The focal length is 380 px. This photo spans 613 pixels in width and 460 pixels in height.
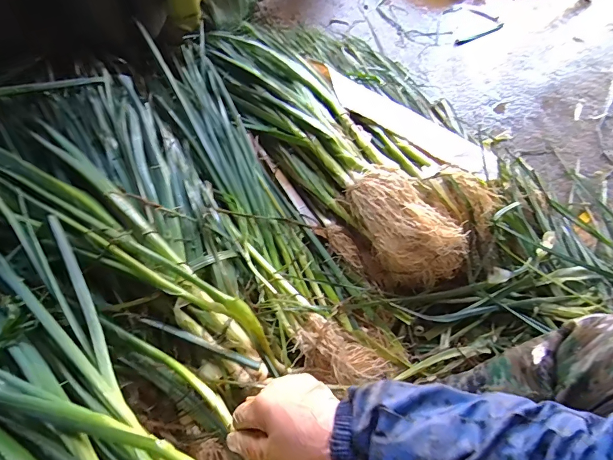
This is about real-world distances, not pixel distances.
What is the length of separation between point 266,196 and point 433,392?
447 millimetres

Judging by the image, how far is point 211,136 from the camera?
72.1cm

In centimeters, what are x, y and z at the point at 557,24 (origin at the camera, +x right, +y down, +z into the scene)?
(103.8, -85.4, 161.7)

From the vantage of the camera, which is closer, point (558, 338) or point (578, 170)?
point (558, 338)

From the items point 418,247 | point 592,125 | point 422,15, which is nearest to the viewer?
point 418,247

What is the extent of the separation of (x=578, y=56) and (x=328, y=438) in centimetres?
171.0

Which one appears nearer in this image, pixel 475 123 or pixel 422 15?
pixel 475 123

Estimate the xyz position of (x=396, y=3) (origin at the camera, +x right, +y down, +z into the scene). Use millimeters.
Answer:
(365, -923, 1557)

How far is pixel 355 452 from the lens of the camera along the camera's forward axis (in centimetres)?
31.0

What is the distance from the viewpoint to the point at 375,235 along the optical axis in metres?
0.644

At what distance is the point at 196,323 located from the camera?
1.632ft

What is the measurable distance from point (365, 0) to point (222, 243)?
1.438m

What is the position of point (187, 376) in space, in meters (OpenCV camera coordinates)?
(-0.131, 0.161, 0.420)

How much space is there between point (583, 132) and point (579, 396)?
1.096m

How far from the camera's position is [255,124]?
0.786 metres

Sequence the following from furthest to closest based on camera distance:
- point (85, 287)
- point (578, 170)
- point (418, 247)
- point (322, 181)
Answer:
1. point (578, 170)
2. point (322, 181)
3. point (418, 247)
4. point (85, 287)

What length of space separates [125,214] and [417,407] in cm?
42.3

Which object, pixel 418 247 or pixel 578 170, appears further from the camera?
pixel 578 170

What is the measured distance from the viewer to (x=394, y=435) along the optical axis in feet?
0.983

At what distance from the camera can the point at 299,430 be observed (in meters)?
0.330

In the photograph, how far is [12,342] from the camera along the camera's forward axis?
16.40 inches

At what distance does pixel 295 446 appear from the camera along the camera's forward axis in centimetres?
32.6

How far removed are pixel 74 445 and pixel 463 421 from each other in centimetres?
33.8
